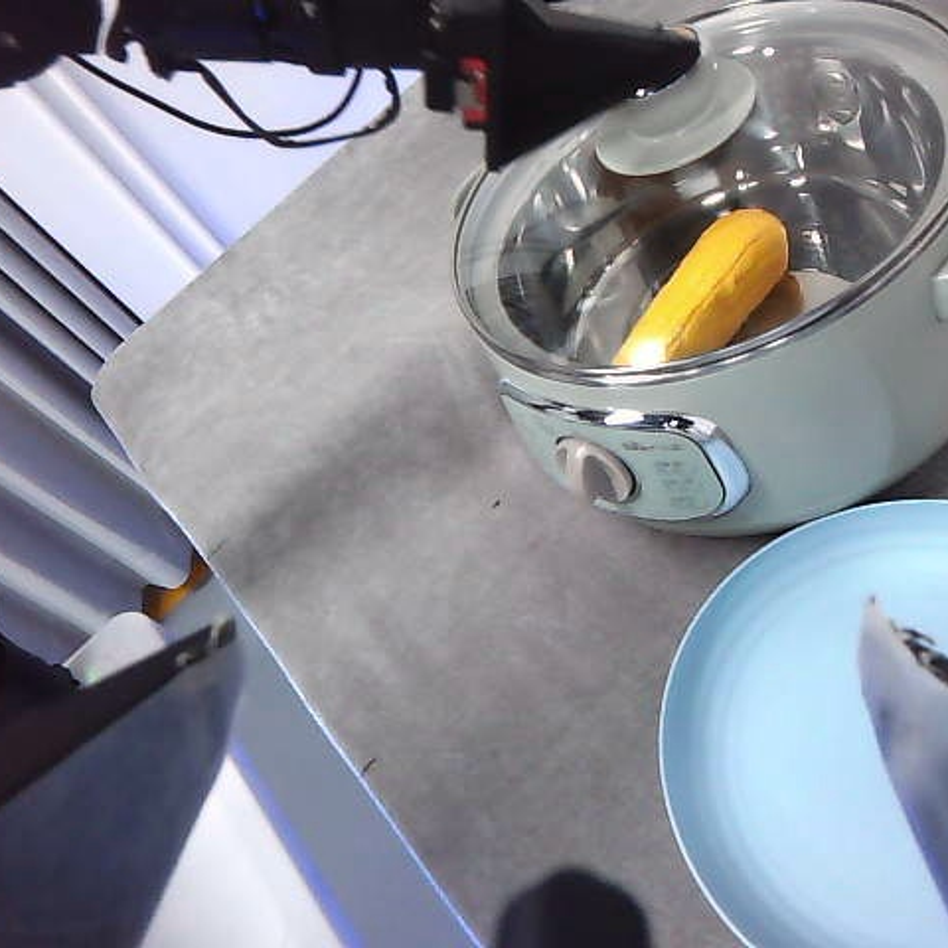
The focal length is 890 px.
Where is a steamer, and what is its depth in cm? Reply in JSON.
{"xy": [860, 395], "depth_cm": 34.8}
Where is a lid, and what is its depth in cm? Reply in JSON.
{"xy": [840, 119], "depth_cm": 44.5}
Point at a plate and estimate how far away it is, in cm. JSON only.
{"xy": [790, 706], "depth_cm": 37.6}
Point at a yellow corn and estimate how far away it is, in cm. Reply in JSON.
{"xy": [711, 283], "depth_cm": 43.3}
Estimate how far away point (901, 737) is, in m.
0.098
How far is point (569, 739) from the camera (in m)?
0.413
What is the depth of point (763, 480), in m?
0.375
